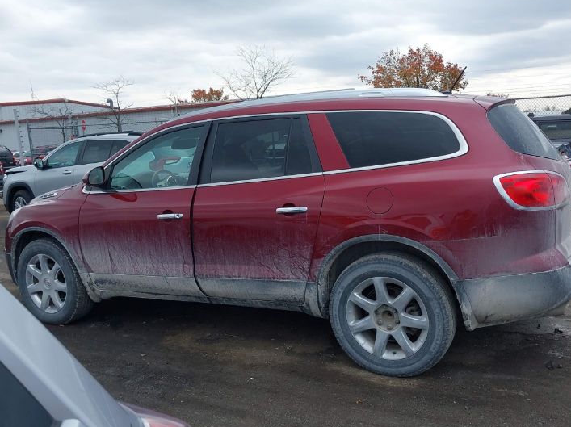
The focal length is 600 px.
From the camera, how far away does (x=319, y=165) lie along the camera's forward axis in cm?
427

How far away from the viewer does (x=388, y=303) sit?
4000mm

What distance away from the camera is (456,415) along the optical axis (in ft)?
11.6

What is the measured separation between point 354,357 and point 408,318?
1.64 ft

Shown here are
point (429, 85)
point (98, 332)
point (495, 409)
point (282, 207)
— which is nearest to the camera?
point (495, 409)

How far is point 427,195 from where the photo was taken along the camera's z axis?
12.6 feet

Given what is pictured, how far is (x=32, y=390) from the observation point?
4.25ft

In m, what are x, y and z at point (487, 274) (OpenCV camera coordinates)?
(1.28, 0.39, 3.77)

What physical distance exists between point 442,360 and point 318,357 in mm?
906

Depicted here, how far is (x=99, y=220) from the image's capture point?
16.6 ft

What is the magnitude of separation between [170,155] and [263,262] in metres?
1.31

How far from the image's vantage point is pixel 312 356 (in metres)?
4.51

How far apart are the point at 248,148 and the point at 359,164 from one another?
931 millimetres

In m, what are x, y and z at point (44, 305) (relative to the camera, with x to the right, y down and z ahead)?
(-2.19, 0.84, 5.52)

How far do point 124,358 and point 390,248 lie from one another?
7.31ft

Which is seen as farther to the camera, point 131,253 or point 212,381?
point 131,253

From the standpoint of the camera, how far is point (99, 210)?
5089mm

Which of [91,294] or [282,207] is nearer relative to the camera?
[282,207]

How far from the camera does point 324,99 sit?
4501 millimetres

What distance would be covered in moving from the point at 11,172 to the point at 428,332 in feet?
37.2

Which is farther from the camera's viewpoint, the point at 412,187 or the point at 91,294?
the point at 91,294

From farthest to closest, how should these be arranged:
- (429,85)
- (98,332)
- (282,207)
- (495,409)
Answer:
(429,85) > (98,332) > (282,207) > (495,409)

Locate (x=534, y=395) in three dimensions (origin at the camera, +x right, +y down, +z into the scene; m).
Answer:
(1.56, 1.14, 3.73)
